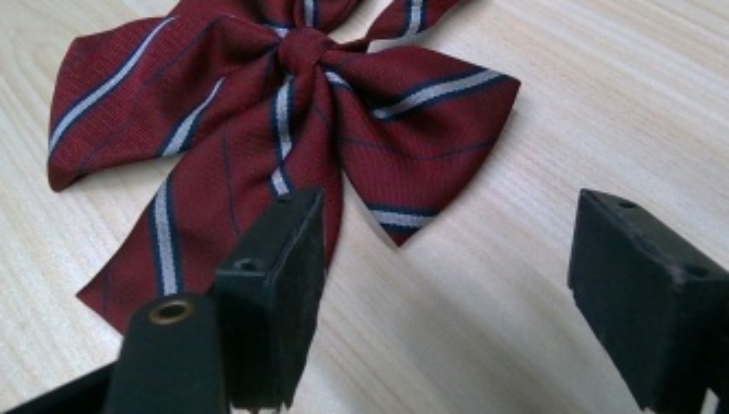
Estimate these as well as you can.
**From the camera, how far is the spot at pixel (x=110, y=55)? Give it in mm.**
About 169 mm

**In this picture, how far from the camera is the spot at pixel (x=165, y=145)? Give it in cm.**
About 15.4 cm

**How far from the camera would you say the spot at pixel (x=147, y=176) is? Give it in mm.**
About 159 mm

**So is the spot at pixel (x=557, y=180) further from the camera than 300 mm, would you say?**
Nope

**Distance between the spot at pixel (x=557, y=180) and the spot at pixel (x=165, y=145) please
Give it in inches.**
About 4.7 in

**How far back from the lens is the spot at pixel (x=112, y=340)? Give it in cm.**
About 14.1 cm

